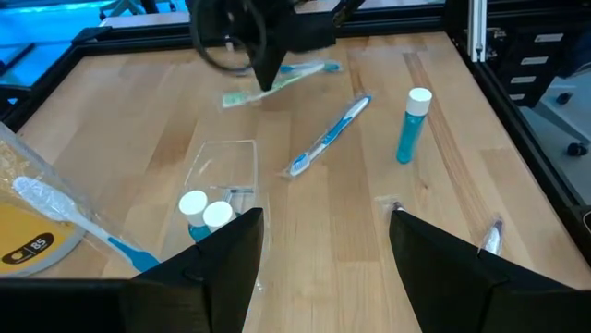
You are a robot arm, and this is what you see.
Exercise: find the lateral displacement from the fingertips to the blue mouthwash bottle near [413, 125].
Right 11.3 centimeters.
Report the depth value at the blue mouthwash bottle near [413, 125].
Roughly 32.3 centimeters.
